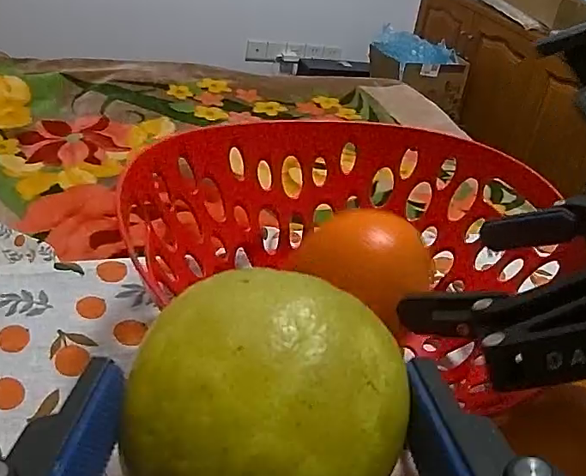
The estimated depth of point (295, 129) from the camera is 35 centimetres.
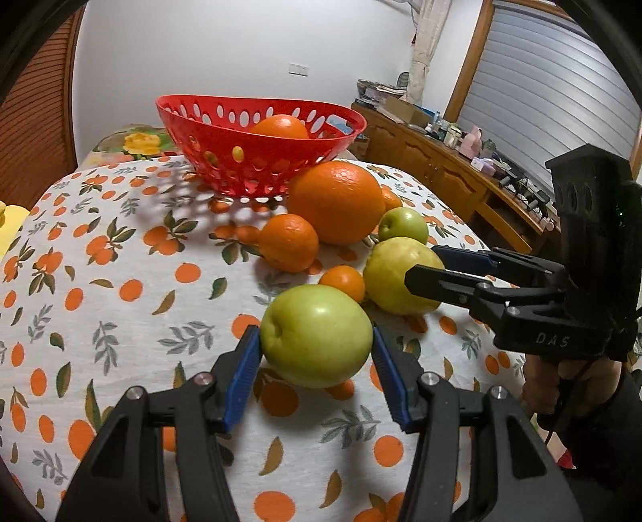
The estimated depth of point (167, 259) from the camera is 17 centimetres.
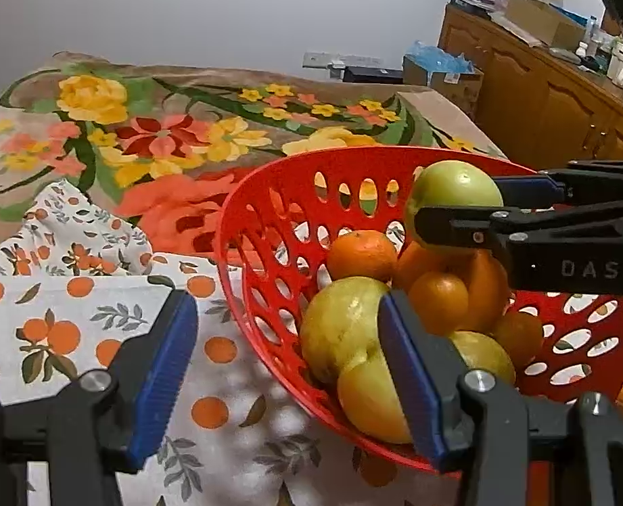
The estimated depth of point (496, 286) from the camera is 23 centimetres.
